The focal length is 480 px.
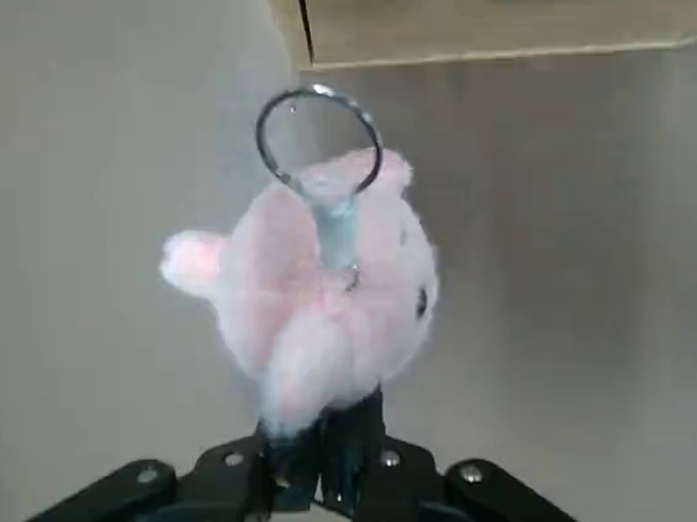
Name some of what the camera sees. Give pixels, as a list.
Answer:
- pink doll [318,306]
- metal key ring [318,139]

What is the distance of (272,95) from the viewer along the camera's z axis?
0.405m

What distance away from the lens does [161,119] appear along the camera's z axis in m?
0.407

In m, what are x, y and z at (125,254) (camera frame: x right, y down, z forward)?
(-0.196, -0.006, 0.424)

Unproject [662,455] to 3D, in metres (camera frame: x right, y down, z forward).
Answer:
(0.311, 0.193, 0.465)

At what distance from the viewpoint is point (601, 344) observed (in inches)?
17.52

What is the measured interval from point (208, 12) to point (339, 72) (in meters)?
0.118

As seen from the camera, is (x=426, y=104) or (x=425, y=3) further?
(x=426, y=104)

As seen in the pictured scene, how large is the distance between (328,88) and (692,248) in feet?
1.191

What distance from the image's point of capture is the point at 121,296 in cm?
43.0

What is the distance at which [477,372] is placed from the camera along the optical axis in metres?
0.447

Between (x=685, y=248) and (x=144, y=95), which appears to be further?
(x=685, y=248)

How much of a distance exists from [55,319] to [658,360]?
22.05 inches

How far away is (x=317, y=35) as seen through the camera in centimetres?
31.3

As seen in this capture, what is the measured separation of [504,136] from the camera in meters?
0.414

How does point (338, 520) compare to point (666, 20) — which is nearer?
point (666, 20)

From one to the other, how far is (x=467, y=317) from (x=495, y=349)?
0.042 m

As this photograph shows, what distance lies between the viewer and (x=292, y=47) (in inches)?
13.30
